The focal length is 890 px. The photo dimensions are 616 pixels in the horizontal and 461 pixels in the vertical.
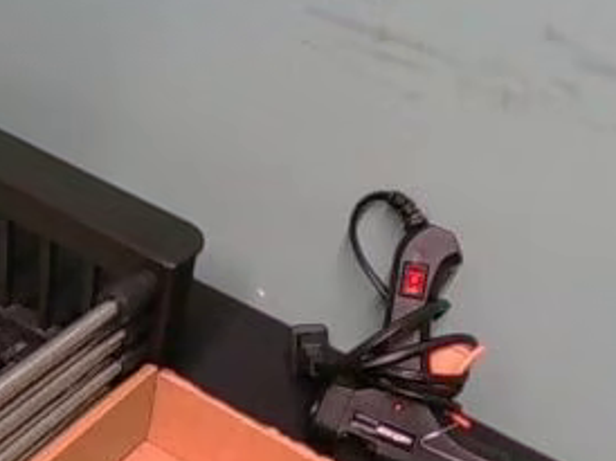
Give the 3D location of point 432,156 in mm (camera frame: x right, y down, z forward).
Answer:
(53, -31, 387)

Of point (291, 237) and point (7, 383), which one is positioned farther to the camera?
point (291, 237)

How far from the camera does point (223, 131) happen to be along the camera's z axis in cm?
43.4

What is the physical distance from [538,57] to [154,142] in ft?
0.66

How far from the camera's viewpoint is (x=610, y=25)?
0.33m

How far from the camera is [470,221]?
38.9 cm

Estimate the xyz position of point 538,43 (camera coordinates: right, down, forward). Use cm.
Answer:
(8.7, -7.0, 34.9)

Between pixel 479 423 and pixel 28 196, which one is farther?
pixel 479 423

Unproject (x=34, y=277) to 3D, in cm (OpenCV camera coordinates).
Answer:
(-12.0, 2.1, 38.8)

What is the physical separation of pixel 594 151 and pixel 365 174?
0.331ft

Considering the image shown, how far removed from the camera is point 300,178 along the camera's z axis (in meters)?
0.42

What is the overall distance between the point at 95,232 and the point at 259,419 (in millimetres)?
117

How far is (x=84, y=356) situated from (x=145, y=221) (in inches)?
2.44

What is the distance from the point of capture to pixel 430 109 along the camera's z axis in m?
0.38

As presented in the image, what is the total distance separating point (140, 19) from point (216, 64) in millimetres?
46

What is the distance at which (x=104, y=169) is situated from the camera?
0.48m

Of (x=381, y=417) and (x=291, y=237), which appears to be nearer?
(x=381, y=417)

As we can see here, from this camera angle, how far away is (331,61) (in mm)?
394

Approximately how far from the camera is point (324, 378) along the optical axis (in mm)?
383

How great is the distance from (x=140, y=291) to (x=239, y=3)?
14.9cm

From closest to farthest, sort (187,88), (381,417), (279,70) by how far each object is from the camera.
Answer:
(381,417)
(279,70)
(187,88)

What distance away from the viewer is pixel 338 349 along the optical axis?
42.6 centimetres

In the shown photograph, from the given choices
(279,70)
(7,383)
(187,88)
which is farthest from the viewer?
(187,88)
